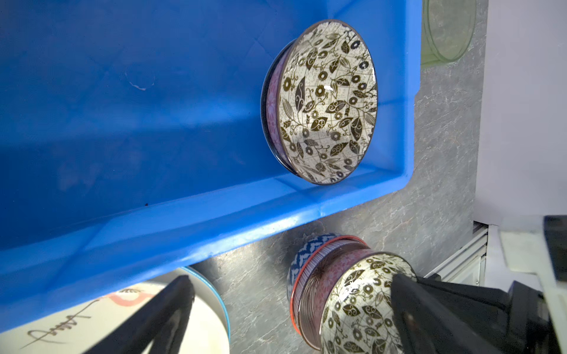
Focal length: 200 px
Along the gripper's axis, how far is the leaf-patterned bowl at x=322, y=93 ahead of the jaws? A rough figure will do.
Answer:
approximately 16 cm
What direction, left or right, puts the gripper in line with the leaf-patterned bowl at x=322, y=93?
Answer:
right
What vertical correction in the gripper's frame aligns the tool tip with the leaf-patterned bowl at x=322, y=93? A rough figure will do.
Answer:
6 cm up
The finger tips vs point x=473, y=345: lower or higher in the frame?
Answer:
higher
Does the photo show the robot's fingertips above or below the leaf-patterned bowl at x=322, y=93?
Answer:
below
